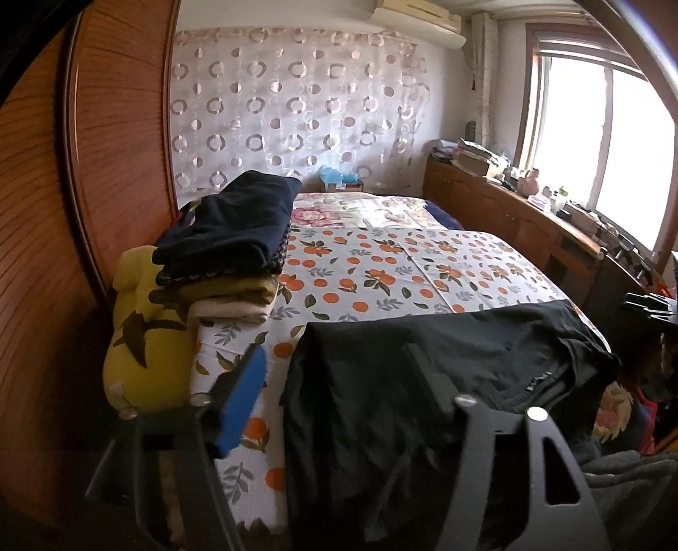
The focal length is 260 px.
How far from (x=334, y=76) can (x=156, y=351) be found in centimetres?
215.0

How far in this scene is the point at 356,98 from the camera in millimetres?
1713

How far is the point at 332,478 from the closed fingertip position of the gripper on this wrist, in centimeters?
10.4

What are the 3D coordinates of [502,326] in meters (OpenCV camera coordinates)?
(0.232, 0.057, 0.299)

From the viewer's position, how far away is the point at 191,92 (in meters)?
1.353

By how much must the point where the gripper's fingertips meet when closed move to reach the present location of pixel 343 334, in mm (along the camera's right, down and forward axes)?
(12, 16, 133)

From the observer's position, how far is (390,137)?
195.1cm

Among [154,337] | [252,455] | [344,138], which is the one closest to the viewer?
[252,455]

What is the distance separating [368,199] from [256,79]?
1.294 metres

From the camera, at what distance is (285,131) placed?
1767 mm

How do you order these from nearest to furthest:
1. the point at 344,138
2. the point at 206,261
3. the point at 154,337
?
the point at 206,261 < the point at 154,337 < the point at 344,138

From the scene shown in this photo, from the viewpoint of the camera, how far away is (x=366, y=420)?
191mm

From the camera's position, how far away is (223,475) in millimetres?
143

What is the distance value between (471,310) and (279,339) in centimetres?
25.9

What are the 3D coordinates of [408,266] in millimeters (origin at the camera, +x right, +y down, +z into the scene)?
(122, -29, 408)

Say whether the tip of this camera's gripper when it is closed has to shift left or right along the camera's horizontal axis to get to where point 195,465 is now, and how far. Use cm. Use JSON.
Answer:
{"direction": "left", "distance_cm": 3.3}

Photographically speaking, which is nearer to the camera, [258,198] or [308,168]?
[258,198]

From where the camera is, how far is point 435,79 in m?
1.667

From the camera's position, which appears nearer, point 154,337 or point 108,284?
point 154,337

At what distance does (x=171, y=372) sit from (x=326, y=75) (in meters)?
2.156

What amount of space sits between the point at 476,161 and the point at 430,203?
24.53 inches

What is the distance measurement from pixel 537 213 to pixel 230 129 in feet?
7.227

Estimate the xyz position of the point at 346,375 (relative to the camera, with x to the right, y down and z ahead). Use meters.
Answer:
(0.014, 0.083, 0.227)

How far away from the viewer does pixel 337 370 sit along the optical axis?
230 mm

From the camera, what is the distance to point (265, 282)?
0.280 metres

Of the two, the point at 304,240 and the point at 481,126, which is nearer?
the point at 304,240

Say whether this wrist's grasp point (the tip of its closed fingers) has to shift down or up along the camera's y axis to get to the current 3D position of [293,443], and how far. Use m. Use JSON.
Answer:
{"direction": "down", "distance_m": 0.086}
